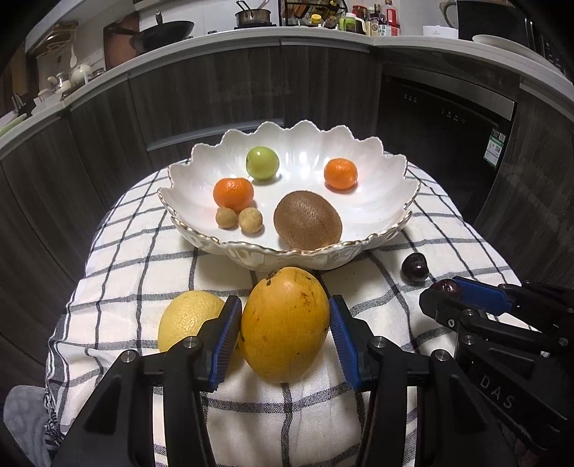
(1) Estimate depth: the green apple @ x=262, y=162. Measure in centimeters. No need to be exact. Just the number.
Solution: 28
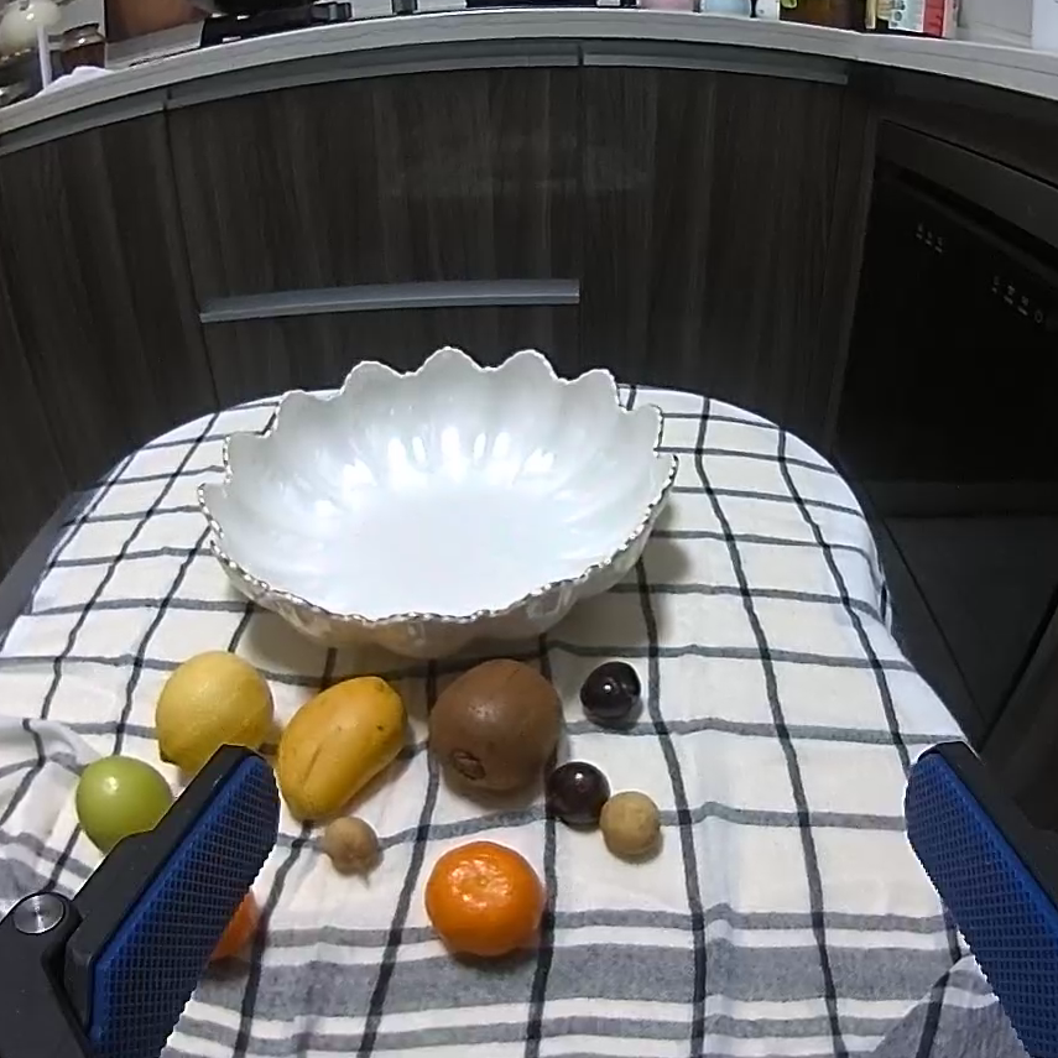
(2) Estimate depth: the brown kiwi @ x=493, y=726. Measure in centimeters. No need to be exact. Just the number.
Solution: 31
